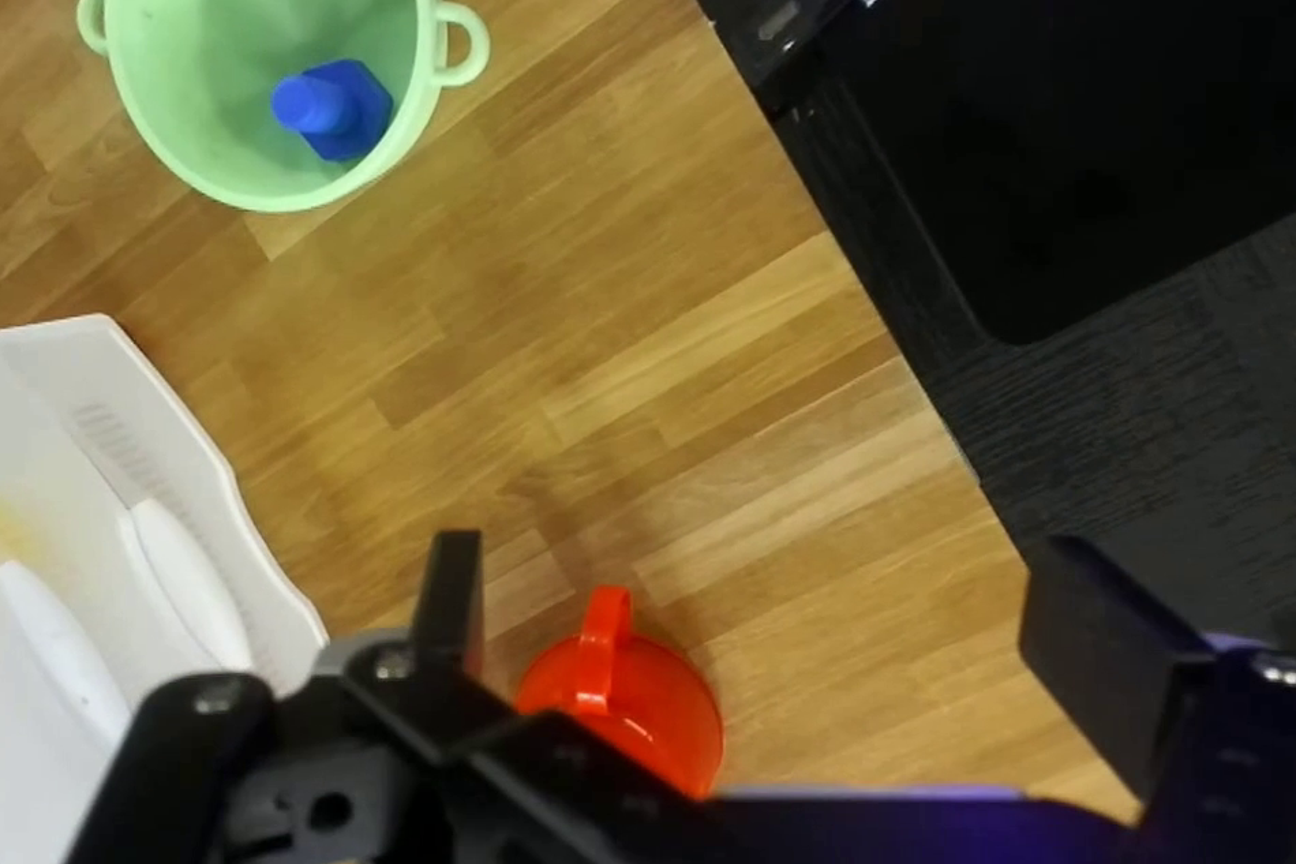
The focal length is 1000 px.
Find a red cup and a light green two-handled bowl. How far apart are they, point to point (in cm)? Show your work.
Red cup: at (641, 696), depth ≈ 46.6 cm
Light green two-handled bowl: at (218, 73), depth ≈ 49.7 cm
Gap across the image ≈ 36.7 cm
Depth gap = 49.7 - 46.6 = 3.1 cm
Straight-line distance = √(gap across the image² + depth gap²) = √(36.7² + 3.1²) = 36.8 cm
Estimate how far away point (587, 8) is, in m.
0.47
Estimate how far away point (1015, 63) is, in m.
0.42
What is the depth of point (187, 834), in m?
0.09
